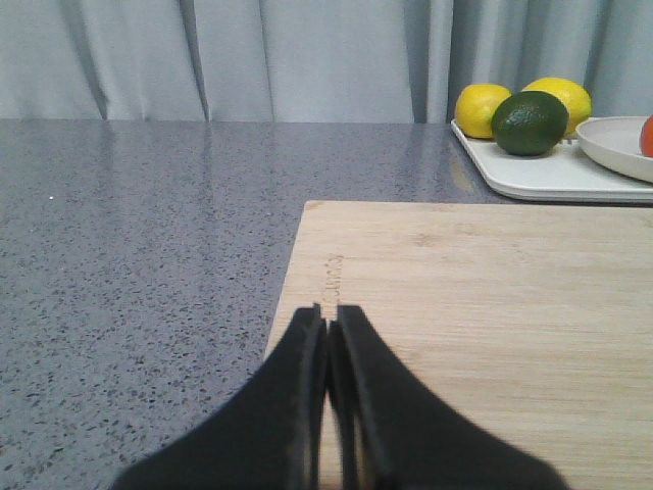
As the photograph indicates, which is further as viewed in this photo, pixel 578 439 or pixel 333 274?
pixel 333 274

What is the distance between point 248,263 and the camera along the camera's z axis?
1.046 feet

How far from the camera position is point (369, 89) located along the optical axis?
0.661 m

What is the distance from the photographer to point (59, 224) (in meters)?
0.375

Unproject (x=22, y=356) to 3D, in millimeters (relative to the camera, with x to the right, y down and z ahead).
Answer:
(-143, 63, 236)

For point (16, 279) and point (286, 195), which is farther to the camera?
point (286, 195)

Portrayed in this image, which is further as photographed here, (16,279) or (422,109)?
(422,109)

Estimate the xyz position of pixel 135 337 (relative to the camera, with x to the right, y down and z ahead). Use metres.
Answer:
(-0.095, 0.057, 0.250)

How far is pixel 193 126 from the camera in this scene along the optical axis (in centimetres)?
65.9

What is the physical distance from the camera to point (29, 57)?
645 mm

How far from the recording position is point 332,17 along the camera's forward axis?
623 millimetres

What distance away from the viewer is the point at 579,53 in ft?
2.116

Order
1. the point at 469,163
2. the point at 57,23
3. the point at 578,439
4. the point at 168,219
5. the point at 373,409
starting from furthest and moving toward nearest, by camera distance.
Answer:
the point at 57,23
the point at 469,163
the point at 168,219
the point at 578,439
the point at 373,409

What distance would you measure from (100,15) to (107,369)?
0.538 metres

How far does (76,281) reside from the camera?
0.982 ft

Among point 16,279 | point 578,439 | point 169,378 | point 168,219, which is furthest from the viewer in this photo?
point 168,219

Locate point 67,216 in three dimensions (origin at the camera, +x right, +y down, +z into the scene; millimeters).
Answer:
(-199, -4, 387)

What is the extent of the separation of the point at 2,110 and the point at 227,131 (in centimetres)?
31.4

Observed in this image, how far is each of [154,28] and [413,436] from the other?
25.96 inches

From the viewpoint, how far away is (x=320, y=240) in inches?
12.31

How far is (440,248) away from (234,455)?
25.4 centimetres

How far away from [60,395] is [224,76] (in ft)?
1.678

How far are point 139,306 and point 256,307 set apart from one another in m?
0.064
